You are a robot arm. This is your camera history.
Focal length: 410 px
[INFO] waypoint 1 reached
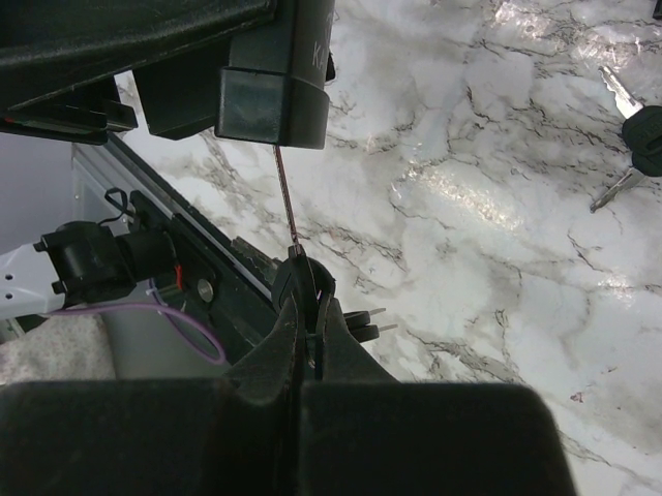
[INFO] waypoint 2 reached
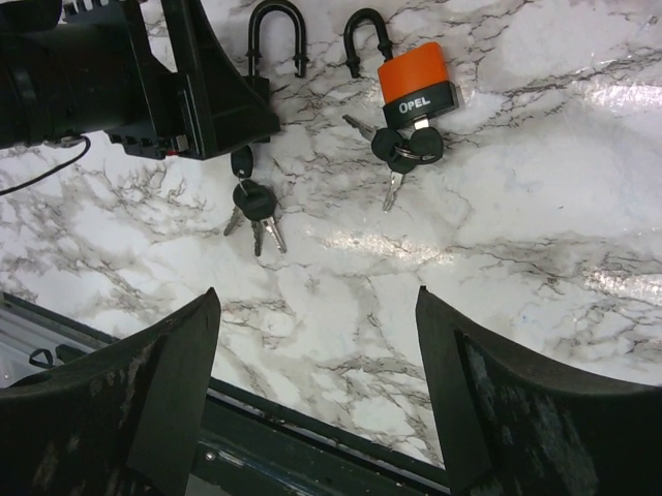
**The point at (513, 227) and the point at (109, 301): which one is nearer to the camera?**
The point at (513, 227).

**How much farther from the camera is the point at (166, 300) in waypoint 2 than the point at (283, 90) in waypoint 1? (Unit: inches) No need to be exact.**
14 inches.

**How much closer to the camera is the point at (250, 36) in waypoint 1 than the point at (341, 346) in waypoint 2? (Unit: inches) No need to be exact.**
11 inches.

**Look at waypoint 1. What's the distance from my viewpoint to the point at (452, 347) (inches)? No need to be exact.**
12 inches.

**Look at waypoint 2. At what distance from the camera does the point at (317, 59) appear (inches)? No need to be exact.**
12 inches.

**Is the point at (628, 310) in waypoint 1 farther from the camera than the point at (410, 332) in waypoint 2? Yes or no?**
No.

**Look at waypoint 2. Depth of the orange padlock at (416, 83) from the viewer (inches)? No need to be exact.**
10 inches.

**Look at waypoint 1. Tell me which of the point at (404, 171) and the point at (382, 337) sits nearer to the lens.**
The point at (404, 171).

